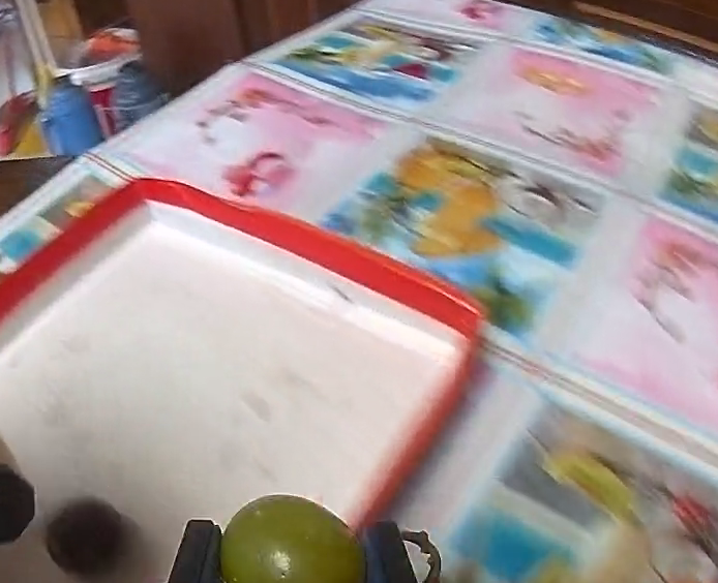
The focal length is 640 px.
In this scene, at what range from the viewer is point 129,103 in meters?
1.498

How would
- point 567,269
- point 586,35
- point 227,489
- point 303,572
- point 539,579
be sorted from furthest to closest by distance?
point 586,35 > point 567,269 > point 227,489 > point 539,579 > point 303,572

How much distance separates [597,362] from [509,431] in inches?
2.12

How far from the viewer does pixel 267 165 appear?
36.7 cm

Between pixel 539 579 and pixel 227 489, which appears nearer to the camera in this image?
pixel 539 579

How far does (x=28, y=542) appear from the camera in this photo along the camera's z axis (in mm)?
195

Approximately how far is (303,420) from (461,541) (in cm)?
7.4

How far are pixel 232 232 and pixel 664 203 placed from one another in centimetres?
23.8

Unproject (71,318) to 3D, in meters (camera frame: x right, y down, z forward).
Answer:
(-0.135, 0.011, 0.280)

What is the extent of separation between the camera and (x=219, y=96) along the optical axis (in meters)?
0.416

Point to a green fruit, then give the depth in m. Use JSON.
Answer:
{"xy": [292, 578], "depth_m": 0.099}

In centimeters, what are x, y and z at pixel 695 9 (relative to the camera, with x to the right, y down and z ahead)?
(61.1, -51.9, 95.0)

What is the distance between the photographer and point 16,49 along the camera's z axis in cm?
198.5

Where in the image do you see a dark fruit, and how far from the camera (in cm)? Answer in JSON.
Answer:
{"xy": [82, 533], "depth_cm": 17.7}

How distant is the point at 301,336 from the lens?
0.264 metres

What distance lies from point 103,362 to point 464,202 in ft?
0.646

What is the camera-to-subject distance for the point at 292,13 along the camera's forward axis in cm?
138.9

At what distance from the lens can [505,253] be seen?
0.989 feet

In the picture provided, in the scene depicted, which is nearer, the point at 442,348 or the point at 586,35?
the point at 442,348
